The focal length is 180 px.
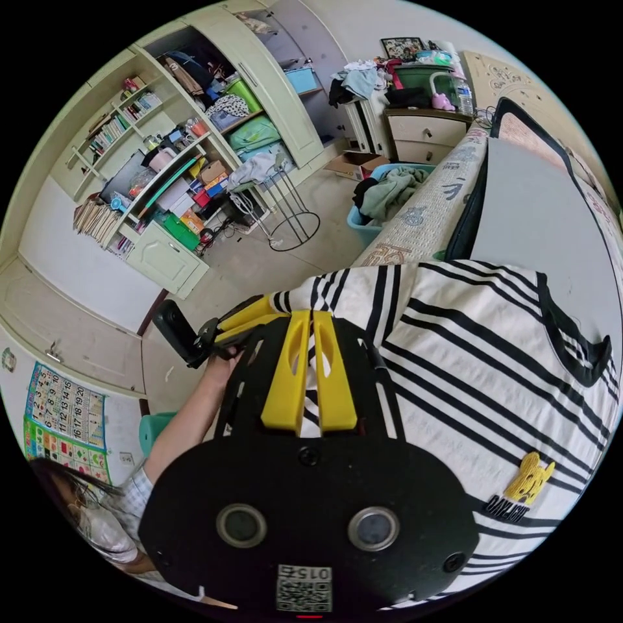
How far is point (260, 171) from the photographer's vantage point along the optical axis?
71.2cm

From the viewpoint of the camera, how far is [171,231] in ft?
4.528

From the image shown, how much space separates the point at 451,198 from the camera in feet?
0.936

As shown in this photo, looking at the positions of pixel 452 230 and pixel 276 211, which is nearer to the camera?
pixel 452 230

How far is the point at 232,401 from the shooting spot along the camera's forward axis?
6.5cm

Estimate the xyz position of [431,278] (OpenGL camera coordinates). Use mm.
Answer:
(172, 50, -220)

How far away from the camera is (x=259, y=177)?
731mm

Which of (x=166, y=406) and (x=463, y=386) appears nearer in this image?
(x=463, y=386)

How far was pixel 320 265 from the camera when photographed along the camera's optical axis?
41.61 inches

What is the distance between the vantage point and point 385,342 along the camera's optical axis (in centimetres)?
21.5

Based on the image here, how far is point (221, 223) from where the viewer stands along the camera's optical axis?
6.381ft

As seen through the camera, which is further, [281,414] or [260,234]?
[260,234]

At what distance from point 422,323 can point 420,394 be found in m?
0.089

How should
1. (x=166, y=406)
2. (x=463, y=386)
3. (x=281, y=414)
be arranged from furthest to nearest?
(x=166, y=406), (x=463, y=386), (x=281, y=414)

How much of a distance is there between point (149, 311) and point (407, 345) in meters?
2.824

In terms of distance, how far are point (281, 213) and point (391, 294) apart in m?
1.651

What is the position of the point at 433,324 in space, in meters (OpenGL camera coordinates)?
(0.151, -0.012, -0.191)

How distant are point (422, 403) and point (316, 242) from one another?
1173mm

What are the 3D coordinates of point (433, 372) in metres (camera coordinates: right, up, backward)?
(0.132, -0.061, -0.162)

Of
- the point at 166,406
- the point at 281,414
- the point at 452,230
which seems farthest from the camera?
the point at 166,406

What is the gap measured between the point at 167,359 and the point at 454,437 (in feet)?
6.496

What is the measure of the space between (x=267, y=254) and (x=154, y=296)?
72.06 inches

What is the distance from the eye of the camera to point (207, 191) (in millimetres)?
1327
